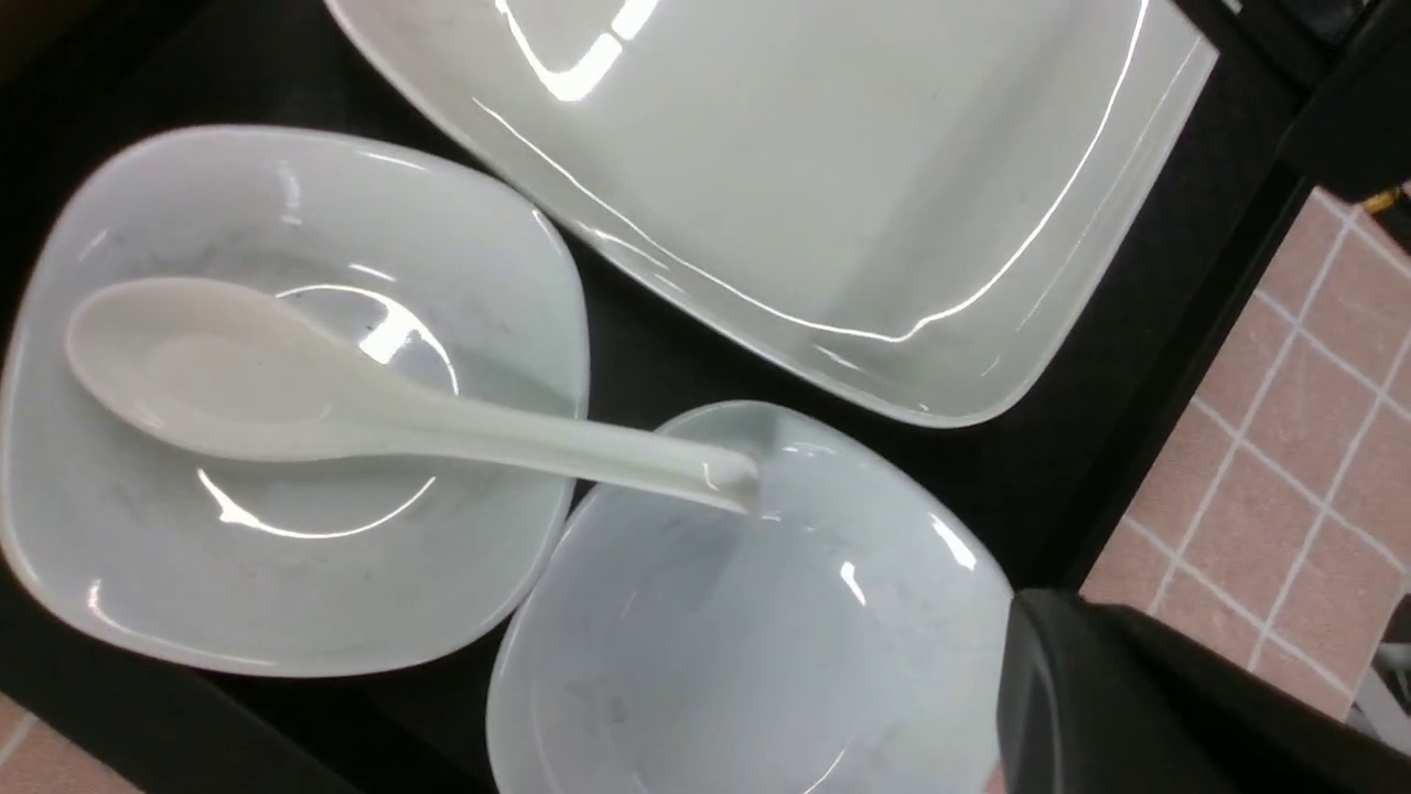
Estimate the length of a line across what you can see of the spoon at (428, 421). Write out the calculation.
Actual span ≈ 16.0 cm
Opposite edges: (67, 331), (753, 502)
Span in the image = √((753 − 67)² + (502 − 331)²) = 707 px
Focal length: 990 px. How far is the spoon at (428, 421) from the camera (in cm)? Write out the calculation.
Distance from the camera = focal length × actual span ÷ span in the image = 990 × 16.0 ÷ 707 = 22.4 cm
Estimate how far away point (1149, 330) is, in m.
0.317
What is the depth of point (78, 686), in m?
0.217
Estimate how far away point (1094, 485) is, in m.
0.305
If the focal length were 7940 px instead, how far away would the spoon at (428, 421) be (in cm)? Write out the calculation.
Distance from the camera = focal length × actual span ÷ span in the image = 7940 × 16.0 ÷ 707 = 179.7 cm
